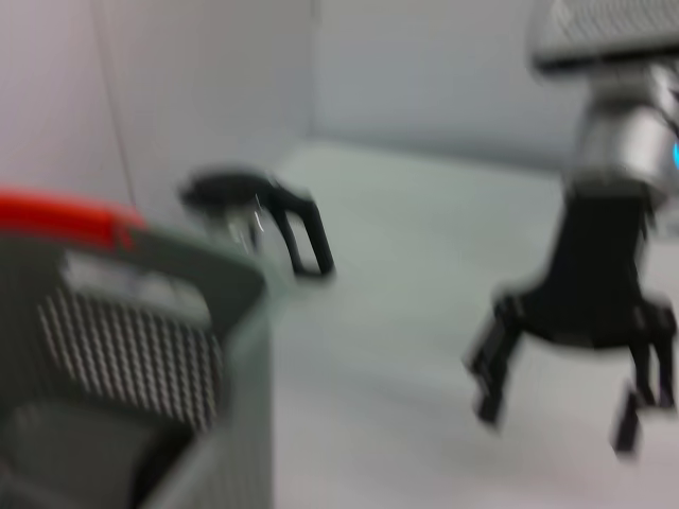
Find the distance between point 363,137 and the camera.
93.9 centimetres.
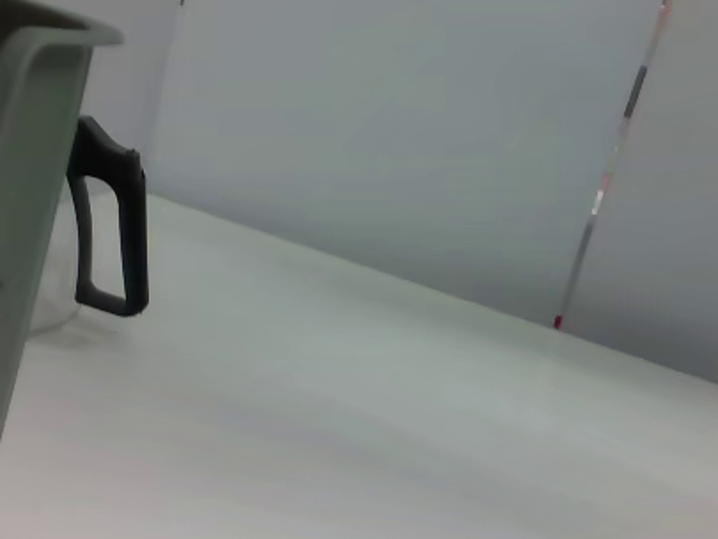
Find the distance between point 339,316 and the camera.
77.0 centimetres.
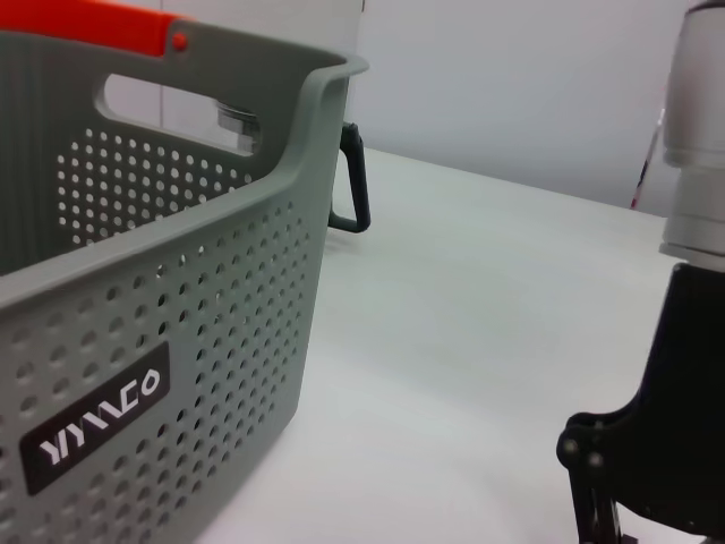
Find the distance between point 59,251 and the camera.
44.7 centimetres.
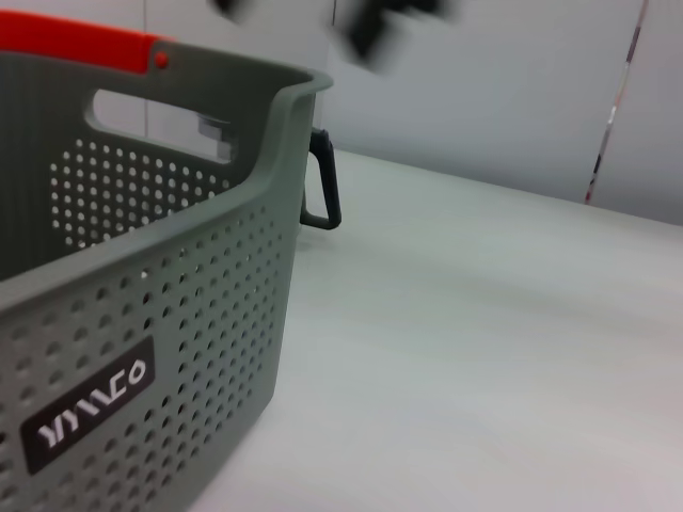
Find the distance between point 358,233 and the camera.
66.7 centimetres.
